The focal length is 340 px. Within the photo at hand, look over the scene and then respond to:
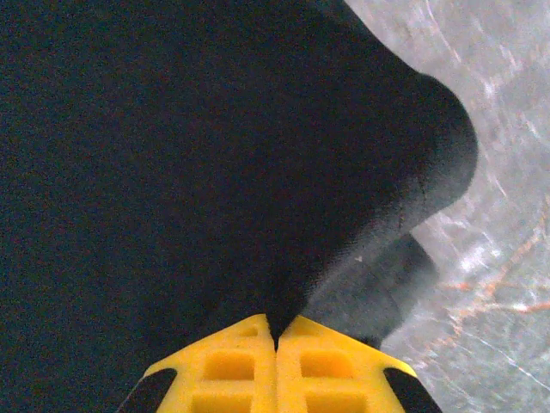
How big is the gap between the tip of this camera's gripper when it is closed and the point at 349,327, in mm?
49

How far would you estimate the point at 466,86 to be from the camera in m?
0.12

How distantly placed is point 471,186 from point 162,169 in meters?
0.13

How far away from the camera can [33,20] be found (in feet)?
0.50

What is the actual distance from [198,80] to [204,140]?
0.083 ft

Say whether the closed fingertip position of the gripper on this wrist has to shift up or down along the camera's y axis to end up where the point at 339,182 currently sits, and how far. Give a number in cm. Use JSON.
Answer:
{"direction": "up", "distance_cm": 4.3}

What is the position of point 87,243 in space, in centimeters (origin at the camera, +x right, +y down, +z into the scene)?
(-9.3, 2.0, 16.2)

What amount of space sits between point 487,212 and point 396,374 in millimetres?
93

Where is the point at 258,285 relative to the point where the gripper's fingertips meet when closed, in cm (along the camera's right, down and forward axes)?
(-0.9, 0.0, 5.2)

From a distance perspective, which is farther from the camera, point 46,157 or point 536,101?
point 46,157

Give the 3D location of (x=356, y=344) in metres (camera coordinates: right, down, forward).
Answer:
(0.017, 0.030, 0.072)

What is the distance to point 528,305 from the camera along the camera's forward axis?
0.13 meters

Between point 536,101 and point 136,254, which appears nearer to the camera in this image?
point 536,101

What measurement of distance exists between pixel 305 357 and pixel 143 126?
0.405ft

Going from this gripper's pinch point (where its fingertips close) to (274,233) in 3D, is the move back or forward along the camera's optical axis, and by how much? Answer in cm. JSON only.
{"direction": "forward", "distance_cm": 4.7}

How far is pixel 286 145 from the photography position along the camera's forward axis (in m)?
0.14

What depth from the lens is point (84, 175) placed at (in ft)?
0.52

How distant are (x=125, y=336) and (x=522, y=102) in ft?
0.64

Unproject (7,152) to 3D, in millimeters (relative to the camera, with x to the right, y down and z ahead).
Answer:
(-132, -25, 162)

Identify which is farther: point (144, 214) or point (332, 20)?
point (144, 214)

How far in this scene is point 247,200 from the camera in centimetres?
14.3

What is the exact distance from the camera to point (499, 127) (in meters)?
0.12

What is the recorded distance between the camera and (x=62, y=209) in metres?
0.16

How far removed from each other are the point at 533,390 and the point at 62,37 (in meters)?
0.25

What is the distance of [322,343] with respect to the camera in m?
0.07
